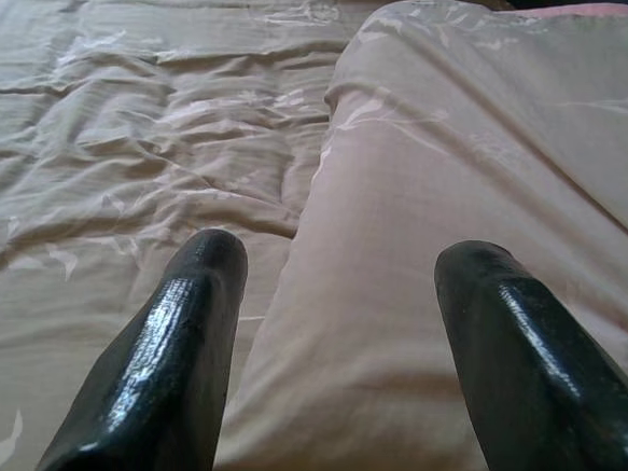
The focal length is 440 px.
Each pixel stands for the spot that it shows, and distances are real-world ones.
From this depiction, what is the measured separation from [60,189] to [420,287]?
369mm

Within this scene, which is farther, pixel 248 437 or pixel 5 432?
pixel 5 432

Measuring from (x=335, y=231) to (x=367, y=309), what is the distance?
7.0cm

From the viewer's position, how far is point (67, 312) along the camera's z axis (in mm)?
341

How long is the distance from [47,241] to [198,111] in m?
0.24

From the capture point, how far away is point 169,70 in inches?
23.74

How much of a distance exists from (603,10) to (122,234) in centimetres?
59.3

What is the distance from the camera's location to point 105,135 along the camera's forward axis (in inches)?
19.45

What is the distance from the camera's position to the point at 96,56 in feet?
2.00

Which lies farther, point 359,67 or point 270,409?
point 359,67

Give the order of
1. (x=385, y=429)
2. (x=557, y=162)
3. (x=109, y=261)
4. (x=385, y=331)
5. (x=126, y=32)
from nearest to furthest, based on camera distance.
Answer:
1. (x=385, y=429)
2. (x=385, y=331)
3. (x=557, y=162)
4. (x=109, y=261)
5. (x=126, y=32)

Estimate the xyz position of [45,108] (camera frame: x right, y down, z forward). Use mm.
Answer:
(-324, -154, 523)

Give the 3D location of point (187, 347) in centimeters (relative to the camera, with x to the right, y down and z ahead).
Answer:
(-1.8, 1.6, 6.2)

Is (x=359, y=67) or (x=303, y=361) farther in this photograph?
(x=359, y=67)

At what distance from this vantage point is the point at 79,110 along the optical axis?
524 millimetres

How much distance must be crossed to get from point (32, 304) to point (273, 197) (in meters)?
0.23

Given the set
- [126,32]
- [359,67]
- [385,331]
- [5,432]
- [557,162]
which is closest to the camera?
[385,331]

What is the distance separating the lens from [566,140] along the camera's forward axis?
34.3 centimetres

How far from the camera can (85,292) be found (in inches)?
13.91

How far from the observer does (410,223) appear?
28.6 cm

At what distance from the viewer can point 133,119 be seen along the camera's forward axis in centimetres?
52.0

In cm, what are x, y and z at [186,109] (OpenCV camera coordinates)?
(-15.9, -15.7, 54.6)

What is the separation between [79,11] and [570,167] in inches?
29.49
